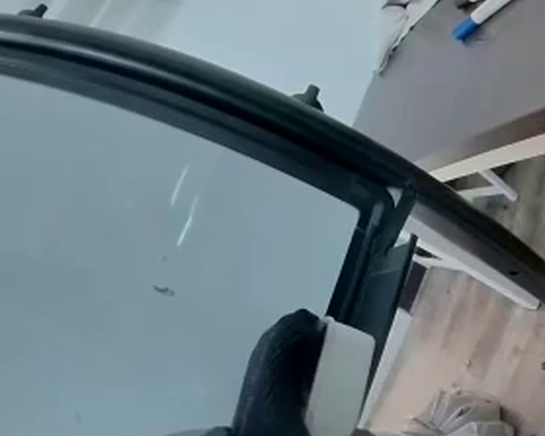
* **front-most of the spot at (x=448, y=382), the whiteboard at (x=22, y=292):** the whiteboard at (x=22, y=292)
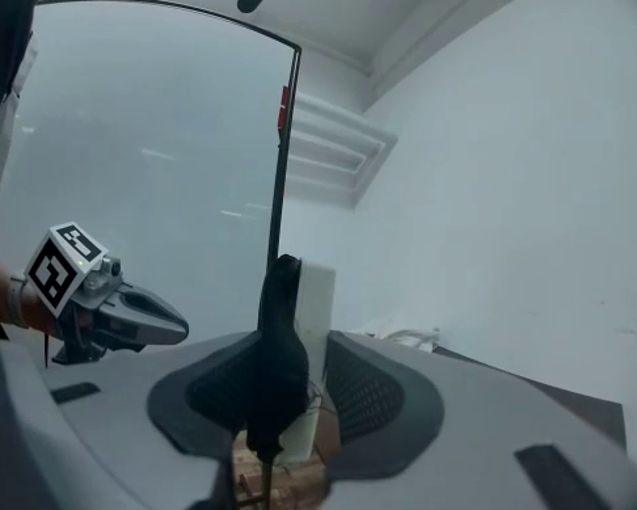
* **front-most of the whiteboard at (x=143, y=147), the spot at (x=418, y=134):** the whiteboard at (x=143, y=147)
